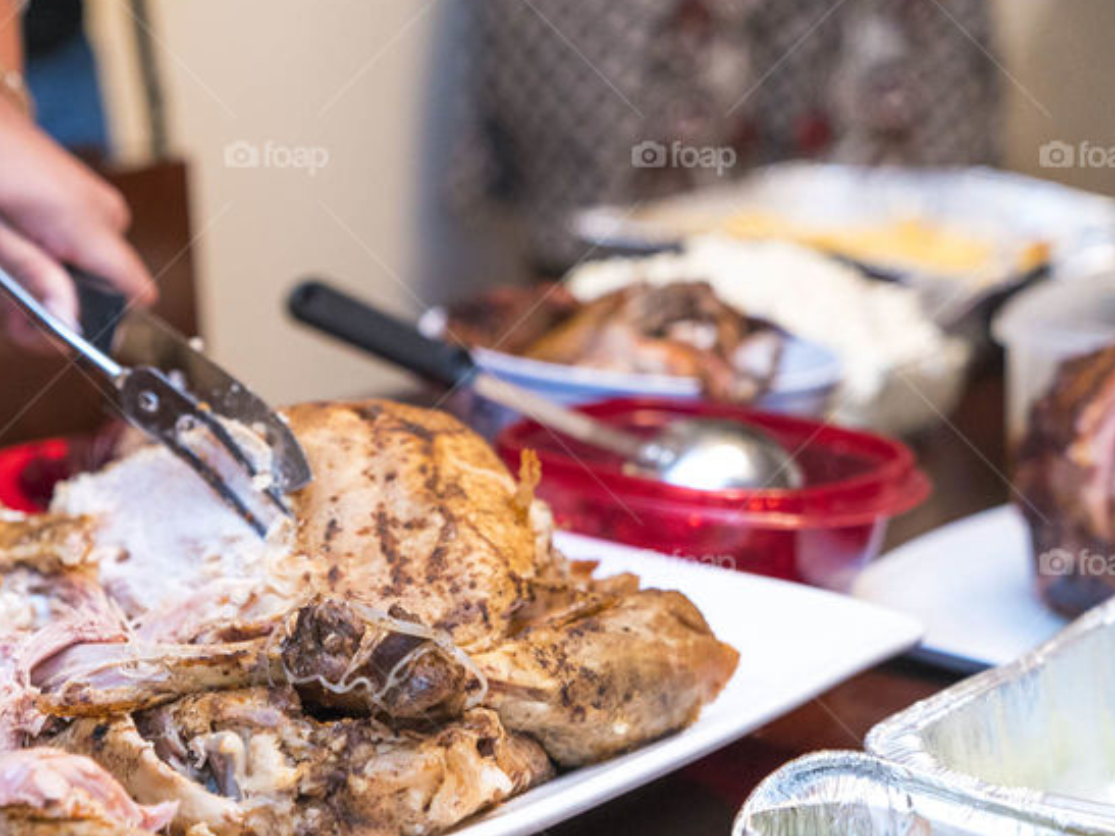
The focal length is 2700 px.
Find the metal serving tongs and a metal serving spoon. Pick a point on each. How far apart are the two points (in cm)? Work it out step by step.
Metal serving tongs: at (157, 380), depth: about 127.4 cm
Metal serving spoon: at (641, 453), depth: about 147.5 cm
Gap across the image: about 25.9 cm
Depth gap = 147.5 - 127.4 = 20.1 cm
Straight-line distance = sqrt(gap across the image^2 + depth gap^2) = sqrt(25.9^2 + 20.1^2) = 32.8 cm
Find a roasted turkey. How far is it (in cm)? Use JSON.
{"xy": [282, 663], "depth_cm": 109.8}
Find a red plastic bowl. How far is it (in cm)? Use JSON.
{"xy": [732, 514], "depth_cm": 137.8}
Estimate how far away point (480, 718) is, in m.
1.09
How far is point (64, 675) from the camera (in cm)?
114.6
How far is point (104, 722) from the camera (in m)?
1.10
